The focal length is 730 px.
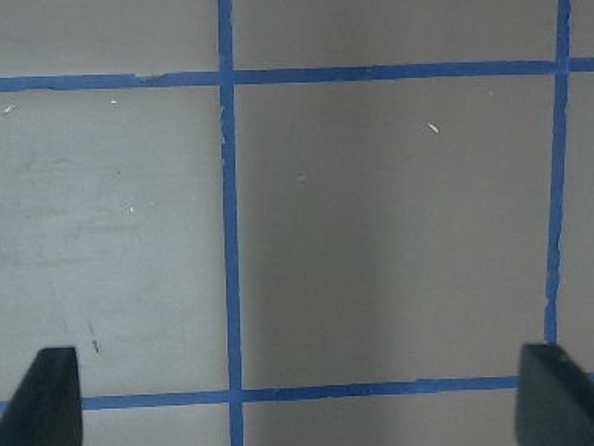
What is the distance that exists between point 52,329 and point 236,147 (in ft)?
0.633

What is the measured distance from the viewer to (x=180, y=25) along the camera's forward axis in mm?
498

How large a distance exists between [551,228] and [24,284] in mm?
393

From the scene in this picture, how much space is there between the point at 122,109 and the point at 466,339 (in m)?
0.310

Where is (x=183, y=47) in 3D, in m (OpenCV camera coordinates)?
(-0.080, -0.123, 0.502)

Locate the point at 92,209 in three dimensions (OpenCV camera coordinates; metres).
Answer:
(-0.148, -0.009, 0.520)

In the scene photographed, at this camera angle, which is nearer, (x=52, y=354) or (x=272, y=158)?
(x=52, y=354)

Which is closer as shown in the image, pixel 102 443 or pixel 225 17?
pixel 225 17

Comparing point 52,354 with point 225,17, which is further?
point 225,17

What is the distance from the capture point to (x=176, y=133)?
1.687ft

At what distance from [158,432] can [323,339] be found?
0.146 meters

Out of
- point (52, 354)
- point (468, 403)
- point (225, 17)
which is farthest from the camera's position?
point (468, 403)

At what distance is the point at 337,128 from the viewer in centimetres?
52.6

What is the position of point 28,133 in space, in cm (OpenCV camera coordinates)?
(-19.0, -6.3, 50.3)

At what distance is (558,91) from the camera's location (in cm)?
53.8

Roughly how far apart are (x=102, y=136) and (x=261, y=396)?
23.0cm

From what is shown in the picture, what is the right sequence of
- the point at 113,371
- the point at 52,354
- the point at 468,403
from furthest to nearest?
the point at 468,403, the point at 113,371, the point at 52,354

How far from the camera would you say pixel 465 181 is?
1.788 ft

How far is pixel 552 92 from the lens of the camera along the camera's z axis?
53.8 cm

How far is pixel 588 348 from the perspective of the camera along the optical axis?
1.919ft

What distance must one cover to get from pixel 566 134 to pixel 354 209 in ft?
0.539

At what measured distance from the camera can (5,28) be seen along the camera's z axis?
485mm

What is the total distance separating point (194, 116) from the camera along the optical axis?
513 millimetres
